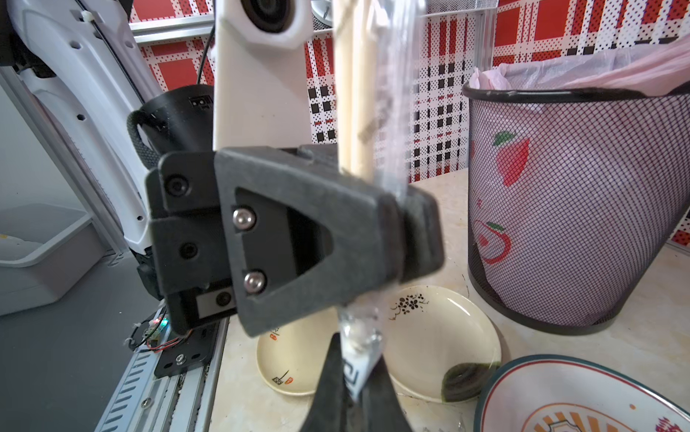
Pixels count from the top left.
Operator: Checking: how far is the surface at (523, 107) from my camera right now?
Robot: 0.223 m.
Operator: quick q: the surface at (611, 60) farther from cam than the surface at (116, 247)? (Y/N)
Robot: N.
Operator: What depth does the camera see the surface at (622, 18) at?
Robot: 0.410 m.
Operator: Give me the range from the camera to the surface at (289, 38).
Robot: 0.106 m.
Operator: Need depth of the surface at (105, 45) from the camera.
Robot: 0.210 m.
